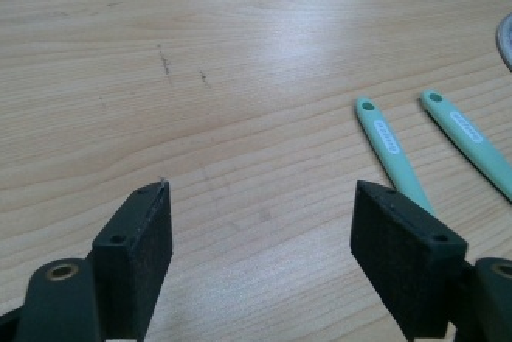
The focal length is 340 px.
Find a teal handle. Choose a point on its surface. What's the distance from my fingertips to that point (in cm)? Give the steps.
Where the fingertips would meet: at (257, 209), depth: about 11.4 cm
Teal handle: at (461, 131), depth: about 19.5 cm
Forward = object depth - fingertip depth = 19.5 - 11.4 = 8.1 cm
Right of the fingertips: about 12.6 cm
Down from the fingertips: about -4.0 cm
Distance = sqrt(forward^2 + right^2 + down^2) = sqrt(8.1^2 + 12.6^2 + (-4.0)^2) = 15.5 cm
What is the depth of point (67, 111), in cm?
19.5
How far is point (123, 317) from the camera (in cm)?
7.2
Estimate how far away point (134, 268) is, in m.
0.07
